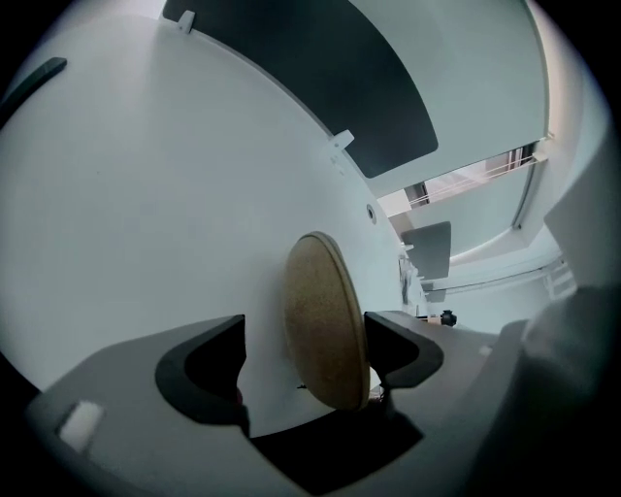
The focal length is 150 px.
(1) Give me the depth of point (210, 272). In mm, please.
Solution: 110 mm.
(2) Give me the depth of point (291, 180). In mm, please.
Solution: 206 mm.
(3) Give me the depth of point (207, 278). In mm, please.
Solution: 107 mm.
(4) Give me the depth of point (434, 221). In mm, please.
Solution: 517 mm.
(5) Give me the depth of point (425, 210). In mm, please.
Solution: 565 mm.
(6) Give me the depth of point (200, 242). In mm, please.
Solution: 109 mm.
